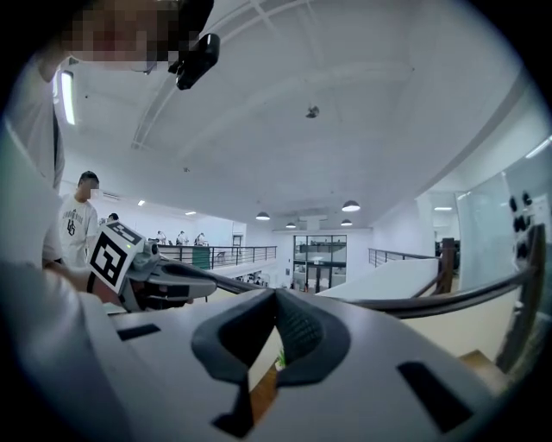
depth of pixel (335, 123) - 205 centimeters
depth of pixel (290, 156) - 301 centimeters
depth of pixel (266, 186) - 426 centimeters
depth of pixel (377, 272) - 151 centimeters
